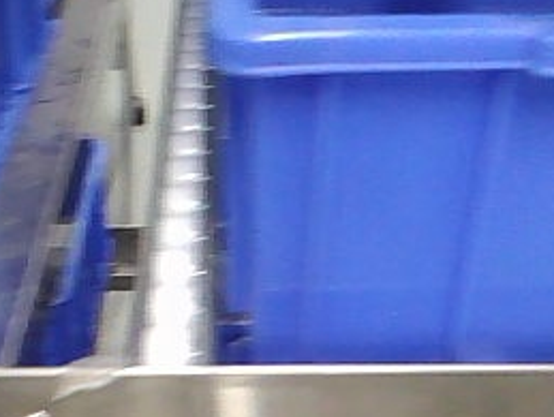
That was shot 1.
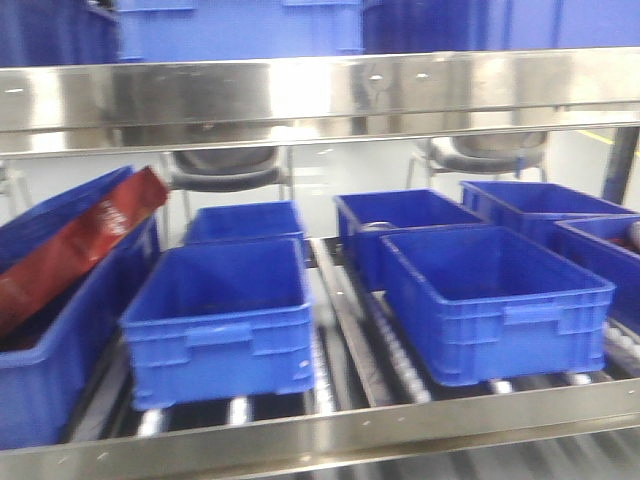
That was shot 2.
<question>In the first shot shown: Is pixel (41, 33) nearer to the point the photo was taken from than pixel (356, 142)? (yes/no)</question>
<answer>no</answer>
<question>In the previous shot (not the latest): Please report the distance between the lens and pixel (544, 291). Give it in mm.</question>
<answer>approx. 460 mm</answer>
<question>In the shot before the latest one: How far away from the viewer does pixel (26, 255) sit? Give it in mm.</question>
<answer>approx. 545 mm</answer>
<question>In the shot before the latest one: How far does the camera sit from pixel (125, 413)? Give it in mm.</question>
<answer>approx. 461 mm</answer>
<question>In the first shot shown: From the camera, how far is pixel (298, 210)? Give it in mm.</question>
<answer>approx. 437 mm</answer>
